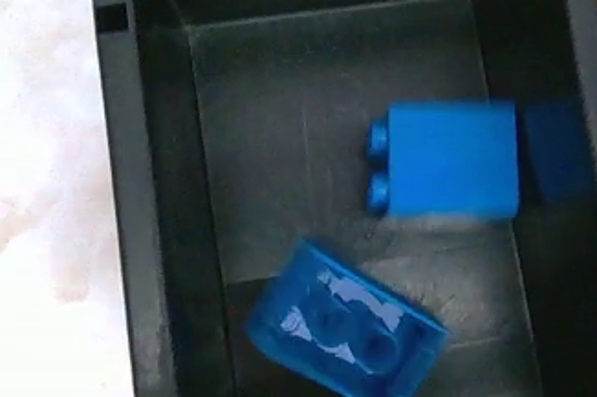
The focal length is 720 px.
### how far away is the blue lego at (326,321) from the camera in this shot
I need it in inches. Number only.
8

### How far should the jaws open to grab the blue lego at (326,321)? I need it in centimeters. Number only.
3

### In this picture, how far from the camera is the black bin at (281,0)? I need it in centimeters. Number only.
24

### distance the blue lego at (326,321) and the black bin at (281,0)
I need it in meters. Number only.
0.10

